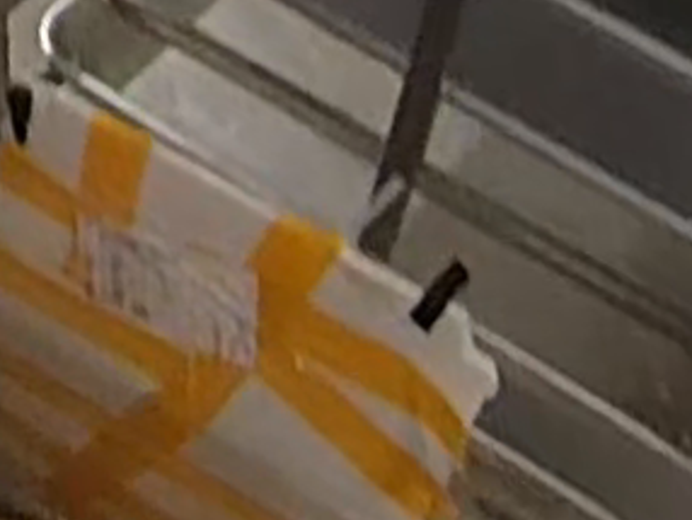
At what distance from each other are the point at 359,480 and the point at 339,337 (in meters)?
0.13

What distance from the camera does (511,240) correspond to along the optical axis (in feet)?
3.37

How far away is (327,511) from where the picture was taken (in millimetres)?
1137

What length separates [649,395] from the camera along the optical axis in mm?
1034

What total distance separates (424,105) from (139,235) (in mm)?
253

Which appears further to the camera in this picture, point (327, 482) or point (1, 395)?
point (1, 395)

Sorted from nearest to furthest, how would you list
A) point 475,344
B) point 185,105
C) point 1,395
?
point 475,344 → point 185,105 → point 1,395

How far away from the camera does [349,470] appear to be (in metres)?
1.08

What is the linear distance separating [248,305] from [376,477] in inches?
5.82

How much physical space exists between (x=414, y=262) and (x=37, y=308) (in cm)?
27.3

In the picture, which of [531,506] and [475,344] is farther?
[531,506]

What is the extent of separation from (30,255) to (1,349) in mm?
124

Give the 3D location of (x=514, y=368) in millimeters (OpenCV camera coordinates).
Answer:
(101, 66, 988)

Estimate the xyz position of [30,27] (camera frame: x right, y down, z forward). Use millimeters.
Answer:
(-209, -154, 1053)

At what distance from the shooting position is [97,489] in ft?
4.31

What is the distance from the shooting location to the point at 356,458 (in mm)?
1061

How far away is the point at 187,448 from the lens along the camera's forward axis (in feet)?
3.84

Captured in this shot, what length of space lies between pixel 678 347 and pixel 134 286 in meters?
0.35

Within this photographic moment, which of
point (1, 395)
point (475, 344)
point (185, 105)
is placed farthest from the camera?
point (1, 395)

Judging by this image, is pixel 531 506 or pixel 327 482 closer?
pixel 327 482

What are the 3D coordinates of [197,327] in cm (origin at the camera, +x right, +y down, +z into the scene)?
(-9.7, 4.4, 105.0)

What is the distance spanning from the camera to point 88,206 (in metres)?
1.02

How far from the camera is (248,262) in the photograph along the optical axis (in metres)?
1.00
